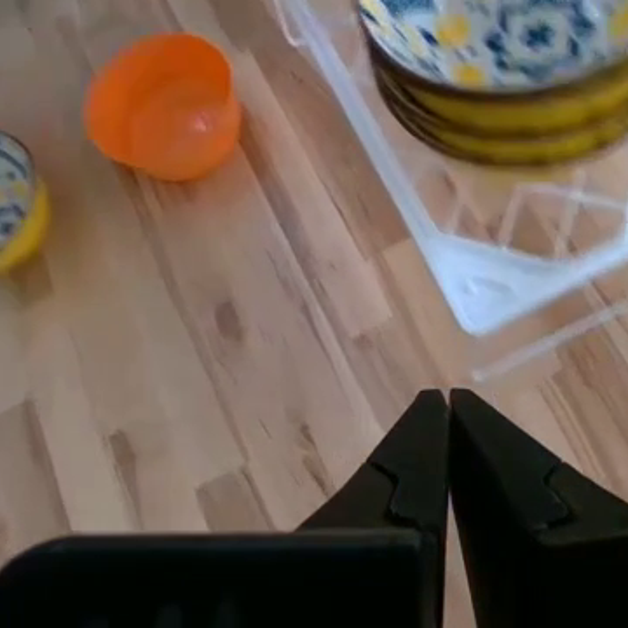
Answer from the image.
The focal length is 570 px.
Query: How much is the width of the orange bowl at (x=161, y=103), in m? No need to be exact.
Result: about 0.11 m
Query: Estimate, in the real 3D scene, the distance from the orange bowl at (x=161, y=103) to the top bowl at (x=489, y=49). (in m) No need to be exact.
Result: about 0.35 m
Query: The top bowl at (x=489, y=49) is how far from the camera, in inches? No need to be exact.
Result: about 9 in
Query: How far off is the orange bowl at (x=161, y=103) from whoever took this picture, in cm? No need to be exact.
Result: about 47 cm
